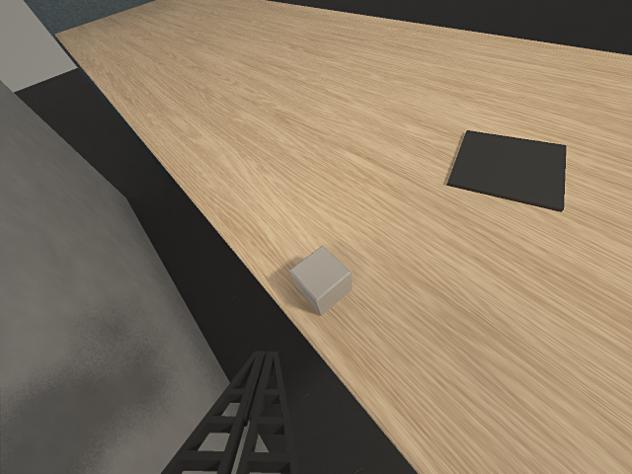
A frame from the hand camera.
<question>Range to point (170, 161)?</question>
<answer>34.5 cm from the camera.</answer>
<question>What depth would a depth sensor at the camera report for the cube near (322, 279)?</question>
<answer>It's 17.6 cm away.</answer>
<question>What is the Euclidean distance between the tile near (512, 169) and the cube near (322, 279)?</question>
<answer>About 22.6 cm apart.</answer>
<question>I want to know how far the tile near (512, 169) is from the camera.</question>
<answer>Maybe 24.9 cm.</answer>
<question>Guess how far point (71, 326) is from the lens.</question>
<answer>Somewhere near 38.3 cm.</answer>
